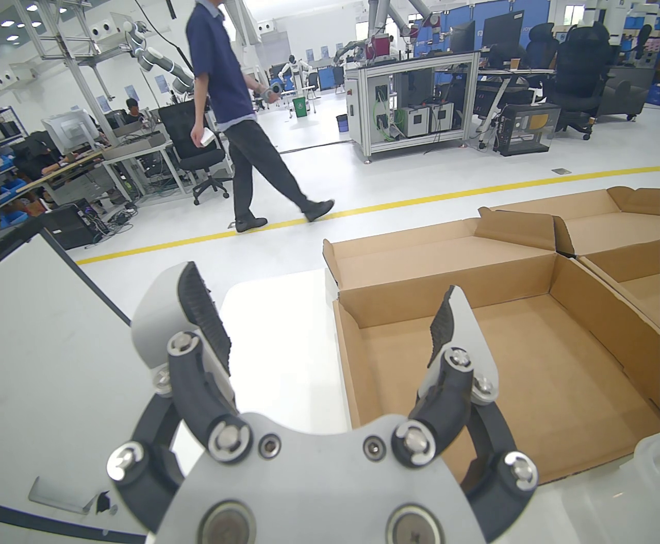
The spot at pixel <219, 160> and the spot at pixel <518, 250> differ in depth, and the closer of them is the spot at pixel <518, 250>.
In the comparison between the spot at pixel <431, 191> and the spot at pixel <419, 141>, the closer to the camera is the spot at pixel <431, 191>.
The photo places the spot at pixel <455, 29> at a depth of 251 cm.
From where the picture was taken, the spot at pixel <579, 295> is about 30 cm away.
